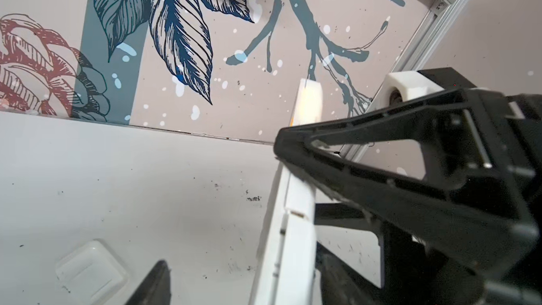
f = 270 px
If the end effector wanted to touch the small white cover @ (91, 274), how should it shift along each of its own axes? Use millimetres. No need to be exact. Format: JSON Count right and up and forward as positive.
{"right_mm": -134, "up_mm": -137, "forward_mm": 95}
